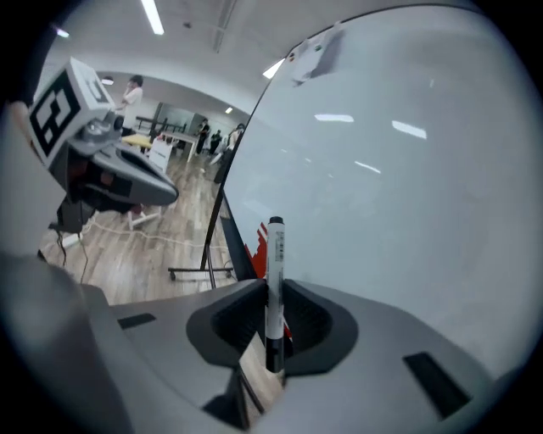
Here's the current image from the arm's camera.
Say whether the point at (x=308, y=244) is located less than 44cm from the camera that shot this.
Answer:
Yes
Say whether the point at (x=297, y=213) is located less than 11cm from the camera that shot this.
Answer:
No
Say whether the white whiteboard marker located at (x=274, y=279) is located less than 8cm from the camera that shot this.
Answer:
No
